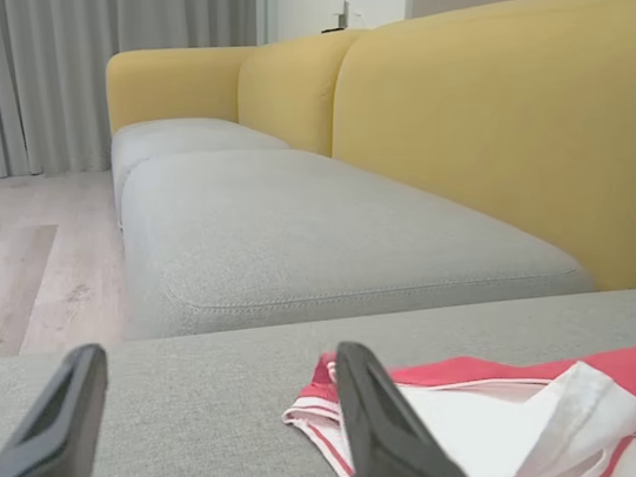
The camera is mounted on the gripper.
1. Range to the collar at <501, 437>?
0.26 metres
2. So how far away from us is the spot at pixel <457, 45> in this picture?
1.16 metres
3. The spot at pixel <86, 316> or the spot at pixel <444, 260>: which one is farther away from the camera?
The spot at pixel <86, 316>
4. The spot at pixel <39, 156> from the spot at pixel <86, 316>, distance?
2.47 metres
